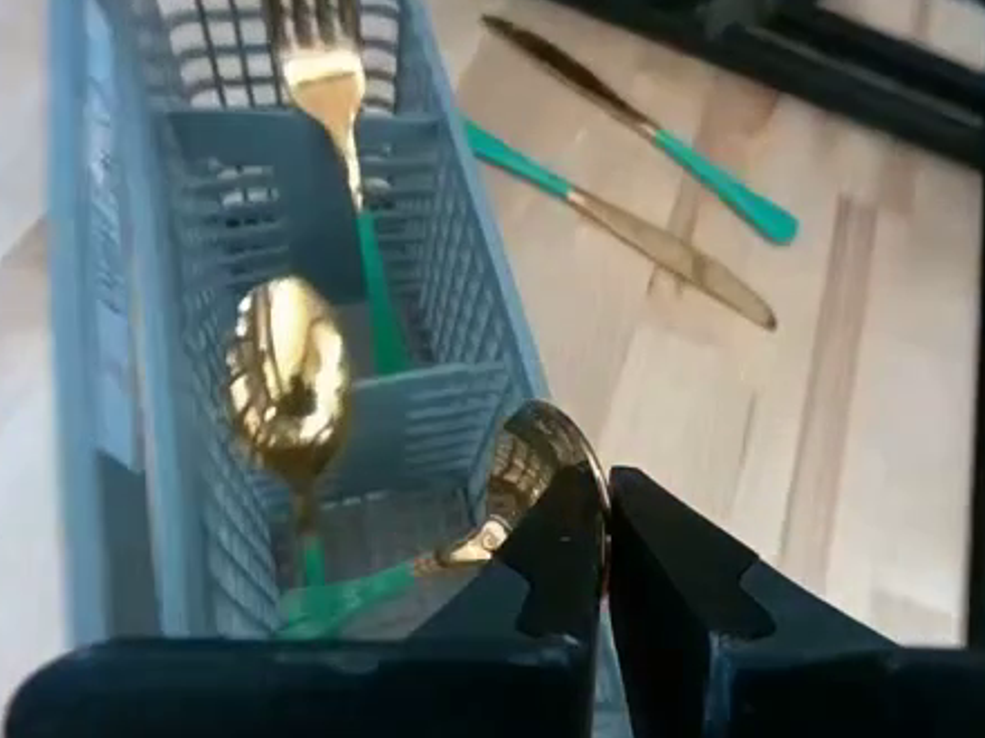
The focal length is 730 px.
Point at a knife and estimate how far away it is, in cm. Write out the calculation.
Location: (768, 218)
Edge pixels: (501, 19), (792, 236)
Size in pixels = √((792 - 501)² + (236 - 19)²) = 363 px
Physical size ≈ 21.6 cm
Distance = focal length × physical size / size in pixels = 730 × 21.6 / 363 = 43.4 cm
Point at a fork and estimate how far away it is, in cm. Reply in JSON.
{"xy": [312, 12], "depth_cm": 20.9}
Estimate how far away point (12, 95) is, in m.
0.354
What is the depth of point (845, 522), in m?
0.335
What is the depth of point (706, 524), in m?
0.082
